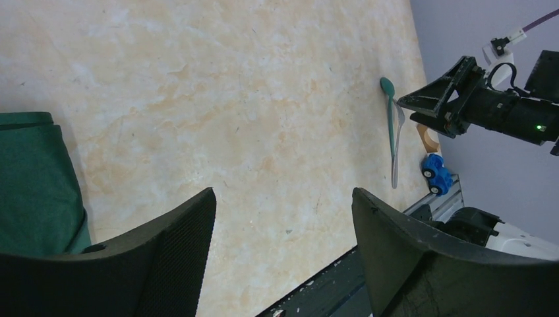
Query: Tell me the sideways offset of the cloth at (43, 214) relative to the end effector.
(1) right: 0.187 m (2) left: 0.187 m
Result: 2
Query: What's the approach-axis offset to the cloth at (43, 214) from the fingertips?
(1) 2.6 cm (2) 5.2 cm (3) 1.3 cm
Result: 1
